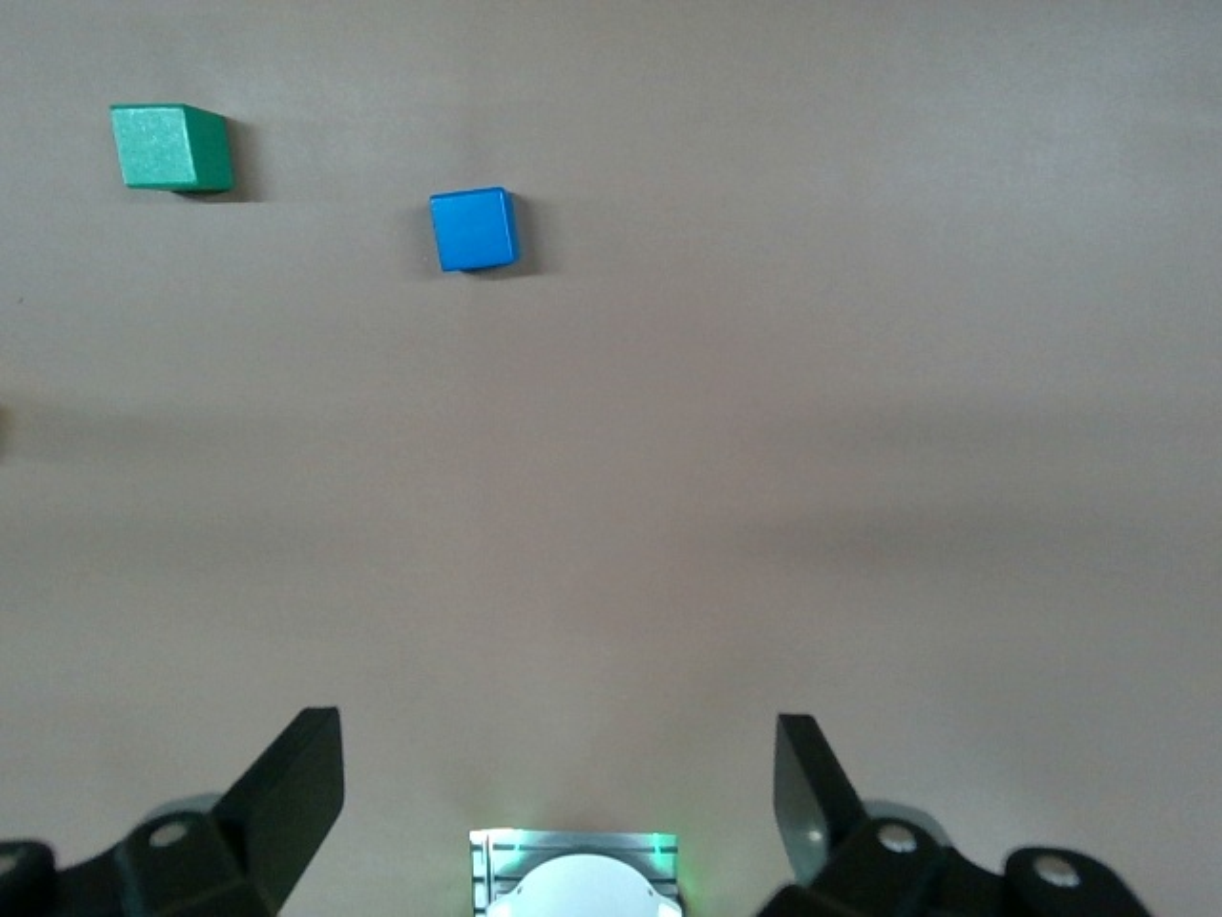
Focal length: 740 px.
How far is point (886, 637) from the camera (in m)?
0.632
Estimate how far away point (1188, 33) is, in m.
0.499
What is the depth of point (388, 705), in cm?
65.0
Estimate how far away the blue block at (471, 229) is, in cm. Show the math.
Physical span ≈ 5.3 cm
Edges: (436, 235), (513, 224)
Apparent span = √((513 − 436)² + (235 − 224)²) = 78 px
Distance = focal length × physical span ÷ apparent span = 740 × 5.3 ÷ 78 = 50.3 cm
